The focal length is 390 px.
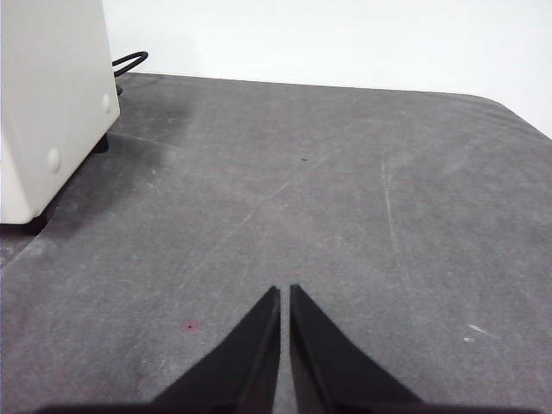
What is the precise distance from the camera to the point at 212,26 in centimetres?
63.2

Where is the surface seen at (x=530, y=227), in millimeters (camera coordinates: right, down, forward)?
(233, 20, 369)

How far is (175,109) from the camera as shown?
543 mm

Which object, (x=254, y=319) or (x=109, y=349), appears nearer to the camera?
(x=254, y=319)

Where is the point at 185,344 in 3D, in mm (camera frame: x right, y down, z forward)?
(-59, 84, 236)

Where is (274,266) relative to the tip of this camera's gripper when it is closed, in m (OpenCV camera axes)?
(-0.007, 0.017, 0.174)

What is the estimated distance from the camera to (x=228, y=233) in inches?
12.84

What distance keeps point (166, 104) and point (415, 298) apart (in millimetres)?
434

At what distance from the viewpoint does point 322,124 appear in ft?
1.776

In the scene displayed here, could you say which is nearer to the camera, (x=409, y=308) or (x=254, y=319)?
(x=254, y=319)

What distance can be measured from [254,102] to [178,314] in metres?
0.413

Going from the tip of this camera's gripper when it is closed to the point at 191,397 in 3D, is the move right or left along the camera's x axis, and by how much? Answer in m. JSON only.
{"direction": "left", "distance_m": 0.017}

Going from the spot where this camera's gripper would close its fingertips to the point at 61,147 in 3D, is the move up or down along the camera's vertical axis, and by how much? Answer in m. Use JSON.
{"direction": "up", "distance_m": 0.076}

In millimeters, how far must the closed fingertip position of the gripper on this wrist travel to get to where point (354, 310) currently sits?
158

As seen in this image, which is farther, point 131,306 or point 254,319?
point 131,306

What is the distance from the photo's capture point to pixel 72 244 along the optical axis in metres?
0.299

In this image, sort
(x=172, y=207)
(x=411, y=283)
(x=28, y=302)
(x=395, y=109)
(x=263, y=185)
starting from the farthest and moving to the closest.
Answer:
1. (x=395, y=109)
2. (x=263, y=185)
3. (x=172, y=207)
4. (x=411, y=283)
5. (x=28, y=302)

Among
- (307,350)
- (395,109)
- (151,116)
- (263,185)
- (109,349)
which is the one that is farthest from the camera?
(395,109)

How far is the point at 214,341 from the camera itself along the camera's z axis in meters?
0.239

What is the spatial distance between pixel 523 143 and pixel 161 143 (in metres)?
0.483

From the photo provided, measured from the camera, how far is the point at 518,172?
0.466 m

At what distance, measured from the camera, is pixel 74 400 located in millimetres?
203

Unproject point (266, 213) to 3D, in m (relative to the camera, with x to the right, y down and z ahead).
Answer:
(-0.015, 0.007, 0.355)

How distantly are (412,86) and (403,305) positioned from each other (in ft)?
1.714

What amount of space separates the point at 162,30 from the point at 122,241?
0.457m

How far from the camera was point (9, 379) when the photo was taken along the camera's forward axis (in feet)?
0.681

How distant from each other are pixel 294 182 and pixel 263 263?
0.129 metres
